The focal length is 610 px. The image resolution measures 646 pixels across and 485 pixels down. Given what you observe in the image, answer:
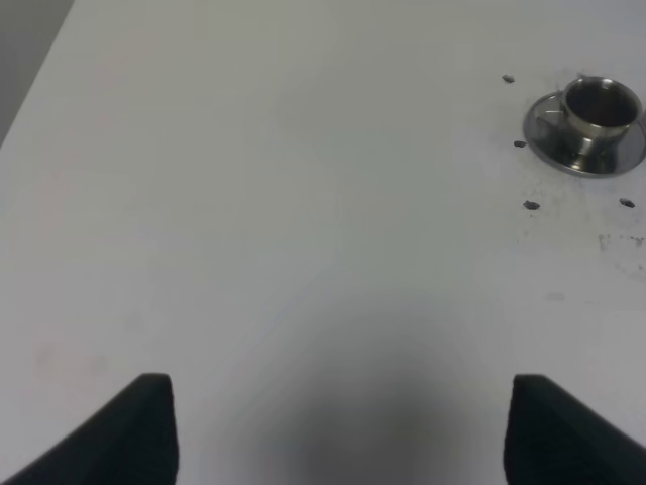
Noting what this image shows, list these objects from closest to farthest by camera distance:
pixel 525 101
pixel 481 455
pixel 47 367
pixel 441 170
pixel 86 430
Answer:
pixel 86 430, pixel 481 455, pixel 47 367, pixel 441 170, pixel 525 101

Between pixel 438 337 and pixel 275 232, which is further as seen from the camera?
pixel 275 232

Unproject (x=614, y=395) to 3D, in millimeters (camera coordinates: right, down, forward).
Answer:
(175, 92, 380)

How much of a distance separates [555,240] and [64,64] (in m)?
0.437

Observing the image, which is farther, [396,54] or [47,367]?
[396,54]

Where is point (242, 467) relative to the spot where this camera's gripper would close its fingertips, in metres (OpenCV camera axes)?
(-0.053, 0.096, 0.230)

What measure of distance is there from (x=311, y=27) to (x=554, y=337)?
35.6cm

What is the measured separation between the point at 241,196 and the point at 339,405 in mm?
177

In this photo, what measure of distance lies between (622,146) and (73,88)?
45.0cm

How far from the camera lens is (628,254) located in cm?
43.9

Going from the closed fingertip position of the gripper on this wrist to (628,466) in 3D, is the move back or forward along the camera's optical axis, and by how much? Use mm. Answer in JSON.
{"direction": "back", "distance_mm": 37}

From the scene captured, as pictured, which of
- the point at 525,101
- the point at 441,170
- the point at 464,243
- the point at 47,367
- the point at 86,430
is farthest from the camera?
the point at 525,101

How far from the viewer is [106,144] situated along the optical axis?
1.606ft

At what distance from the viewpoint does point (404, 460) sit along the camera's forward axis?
1.171 feet

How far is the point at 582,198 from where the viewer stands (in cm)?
46.6

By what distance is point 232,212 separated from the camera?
454 millimetres

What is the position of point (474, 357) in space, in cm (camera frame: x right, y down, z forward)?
(9.4, 7.1, 39.3)

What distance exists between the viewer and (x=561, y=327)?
1.330 feet

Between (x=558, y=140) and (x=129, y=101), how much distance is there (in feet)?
1.150

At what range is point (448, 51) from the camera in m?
0.560

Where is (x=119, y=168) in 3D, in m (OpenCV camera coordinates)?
(-0.161, -0.060, 0.476)

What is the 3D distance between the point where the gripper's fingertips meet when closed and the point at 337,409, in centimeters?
25.8

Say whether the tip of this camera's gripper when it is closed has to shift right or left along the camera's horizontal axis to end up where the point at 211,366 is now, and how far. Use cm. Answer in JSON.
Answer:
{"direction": "left", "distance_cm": 7.7}

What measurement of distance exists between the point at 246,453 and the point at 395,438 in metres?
0.087

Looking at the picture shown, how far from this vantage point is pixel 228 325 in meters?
0.402

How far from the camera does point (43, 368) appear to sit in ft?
1.264

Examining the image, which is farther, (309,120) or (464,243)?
(309,120)
